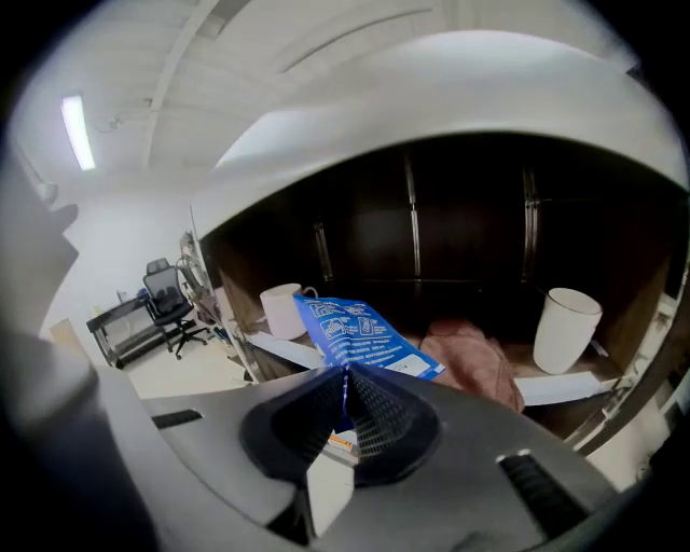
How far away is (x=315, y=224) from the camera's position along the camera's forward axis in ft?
2.047

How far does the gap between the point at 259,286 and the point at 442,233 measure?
551 mm

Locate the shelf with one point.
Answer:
(548, 388)

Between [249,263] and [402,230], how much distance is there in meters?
0.460

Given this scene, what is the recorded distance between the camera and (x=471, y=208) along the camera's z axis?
1.224 feet

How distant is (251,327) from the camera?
0.364 meters

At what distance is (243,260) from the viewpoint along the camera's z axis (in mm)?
371

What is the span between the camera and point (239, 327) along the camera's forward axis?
34.7 centimetres

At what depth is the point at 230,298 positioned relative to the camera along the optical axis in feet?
1.091

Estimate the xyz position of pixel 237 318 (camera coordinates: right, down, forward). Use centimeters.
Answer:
(-26.6, 10.0, 34.6)

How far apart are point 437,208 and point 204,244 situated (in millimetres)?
596

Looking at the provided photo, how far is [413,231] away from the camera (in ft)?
1.565

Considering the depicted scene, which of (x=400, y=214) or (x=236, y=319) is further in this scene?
(x=400, y=214)

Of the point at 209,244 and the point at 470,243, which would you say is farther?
the point at 470,243

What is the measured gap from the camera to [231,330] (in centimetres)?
32.6

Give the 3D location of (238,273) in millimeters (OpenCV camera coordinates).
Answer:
(-268, -11, 359)

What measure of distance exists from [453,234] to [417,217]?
4.67 inches

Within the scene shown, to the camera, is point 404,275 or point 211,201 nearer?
point 211,201
